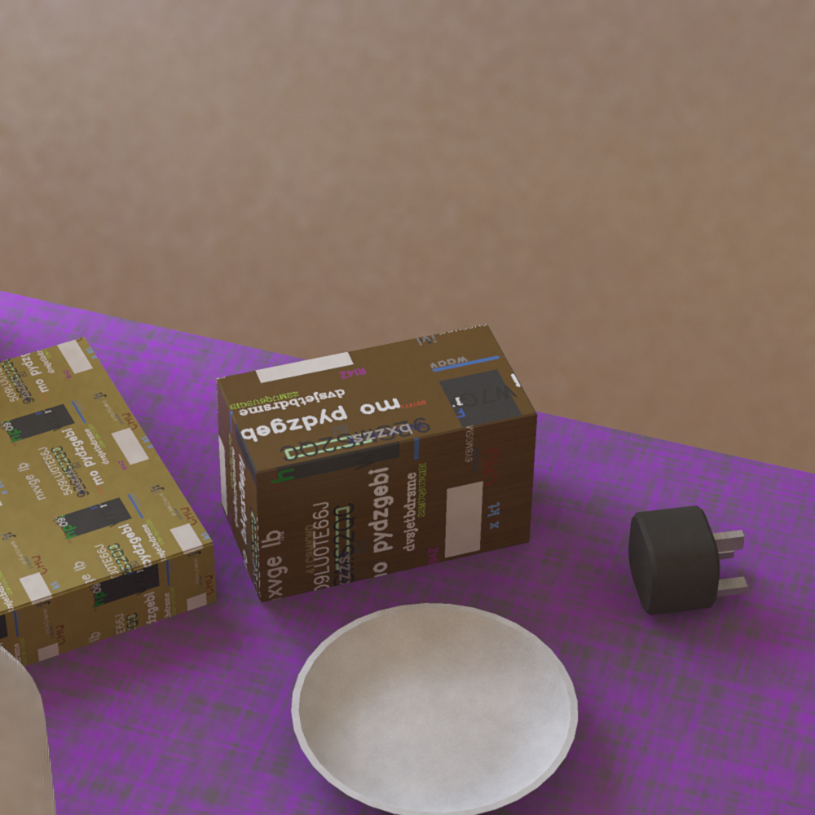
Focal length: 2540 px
> How far away does the box seen at (x=376, y=460) sit from the point where this was shot?
107.9 cm
> How far away does the spot at pixel (x=437, y=459) sit from the point where this was shot?
109.0 cm
> How far away does the bowl seen at (x=434, y=710) sit from the point where this was shot?
106.3 cm
